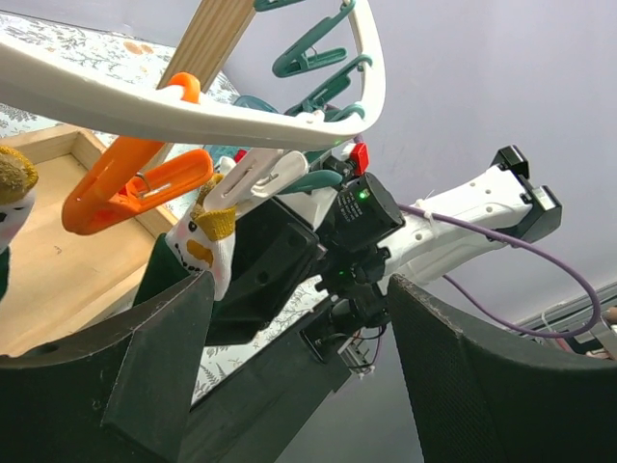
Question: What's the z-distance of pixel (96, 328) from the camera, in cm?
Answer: around 9.0 cm

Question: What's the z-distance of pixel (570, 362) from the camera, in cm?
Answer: around 6.3 cm

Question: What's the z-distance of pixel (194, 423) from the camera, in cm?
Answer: around 45.0 cm

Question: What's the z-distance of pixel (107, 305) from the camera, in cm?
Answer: around 41.0 cm

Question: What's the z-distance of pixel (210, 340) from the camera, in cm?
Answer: around 26.4 cm

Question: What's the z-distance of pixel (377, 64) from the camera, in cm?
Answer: around 23.8 cm

